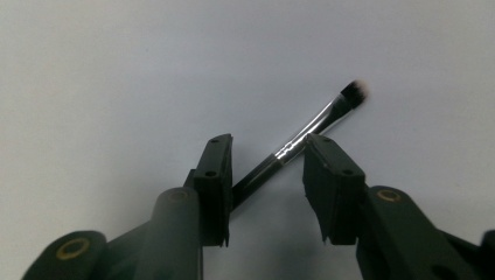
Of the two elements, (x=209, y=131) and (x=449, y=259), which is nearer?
(x=449, y=259)

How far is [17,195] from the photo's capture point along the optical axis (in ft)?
0.37

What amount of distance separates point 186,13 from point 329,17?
0.07 m

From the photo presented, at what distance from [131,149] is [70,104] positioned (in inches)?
1.48

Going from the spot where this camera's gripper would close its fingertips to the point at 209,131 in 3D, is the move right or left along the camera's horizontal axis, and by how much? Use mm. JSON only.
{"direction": "left", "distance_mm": 26}

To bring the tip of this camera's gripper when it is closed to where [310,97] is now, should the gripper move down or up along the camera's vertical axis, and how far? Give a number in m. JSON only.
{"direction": "up", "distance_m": 0.028}

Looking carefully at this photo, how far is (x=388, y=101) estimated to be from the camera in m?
0.12

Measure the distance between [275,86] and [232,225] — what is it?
0.214ft

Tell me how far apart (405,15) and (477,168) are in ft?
0.26

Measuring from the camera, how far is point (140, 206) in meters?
0.11

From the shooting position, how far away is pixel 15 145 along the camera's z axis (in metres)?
0.12

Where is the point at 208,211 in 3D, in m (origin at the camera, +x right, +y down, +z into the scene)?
(-0.010, 0.019, 0.068)

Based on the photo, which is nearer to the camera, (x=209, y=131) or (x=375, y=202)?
(x=375, y=202)

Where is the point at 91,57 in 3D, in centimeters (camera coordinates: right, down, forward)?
(-7.5, -4.0, 12.2)

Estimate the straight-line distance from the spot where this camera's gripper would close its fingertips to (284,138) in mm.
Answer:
12

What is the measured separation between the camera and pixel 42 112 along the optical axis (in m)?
0.12

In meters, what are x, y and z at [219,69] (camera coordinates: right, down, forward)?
(-0.012, -0.034, 0.120)

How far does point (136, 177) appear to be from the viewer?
113mm

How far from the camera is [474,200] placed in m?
0.11

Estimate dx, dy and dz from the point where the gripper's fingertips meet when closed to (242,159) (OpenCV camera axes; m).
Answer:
(-0.011, 0.000, 0.001)

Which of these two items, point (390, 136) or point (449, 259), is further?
point (390, 136)

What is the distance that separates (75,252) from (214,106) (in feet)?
0.26

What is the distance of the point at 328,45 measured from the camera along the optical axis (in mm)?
121

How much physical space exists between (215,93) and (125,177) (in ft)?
0.18

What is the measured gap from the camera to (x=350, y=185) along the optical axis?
66 millimetres
